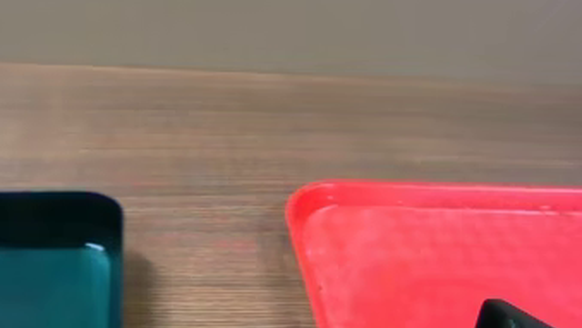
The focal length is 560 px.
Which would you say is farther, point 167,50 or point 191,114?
point 167,50

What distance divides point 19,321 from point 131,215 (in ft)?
0.368

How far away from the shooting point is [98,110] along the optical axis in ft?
1.628

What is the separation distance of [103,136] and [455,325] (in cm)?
30.2

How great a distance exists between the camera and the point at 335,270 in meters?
0.369

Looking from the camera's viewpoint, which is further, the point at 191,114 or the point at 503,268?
the point at 191,114

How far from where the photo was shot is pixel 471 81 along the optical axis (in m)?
0.682

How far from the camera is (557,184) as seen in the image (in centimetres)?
51.0

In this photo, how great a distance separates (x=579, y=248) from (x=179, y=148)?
304 millimetres

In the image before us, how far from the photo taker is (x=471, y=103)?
62.5 cm

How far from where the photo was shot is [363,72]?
0.651 m

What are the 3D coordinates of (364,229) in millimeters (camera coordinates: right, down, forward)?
(49, 45, 408)

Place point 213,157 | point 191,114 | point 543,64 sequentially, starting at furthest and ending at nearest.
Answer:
point 543,64
point 191,114
point 213,157

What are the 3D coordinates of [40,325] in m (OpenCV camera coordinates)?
(-0.136, 0.088, 0.288)

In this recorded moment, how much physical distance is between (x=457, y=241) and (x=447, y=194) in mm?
45

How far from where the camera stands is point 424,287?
370 mm

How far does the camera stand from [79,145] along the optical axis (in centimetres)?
44.5

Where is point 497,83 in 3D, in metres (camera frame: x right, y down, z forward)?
(0.233, -0.095, 0.687)

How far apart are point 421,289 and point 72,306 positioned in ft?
0.694

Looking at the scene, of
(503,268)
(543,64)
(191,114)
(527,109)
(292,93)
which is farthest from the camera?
(543,64)

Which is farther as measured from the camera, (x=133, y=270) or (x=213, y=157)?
(x=213, y=157)

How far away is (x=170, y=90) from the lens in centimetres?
55.2

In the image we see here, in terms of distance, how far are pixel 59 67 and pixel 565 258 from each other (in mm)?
481
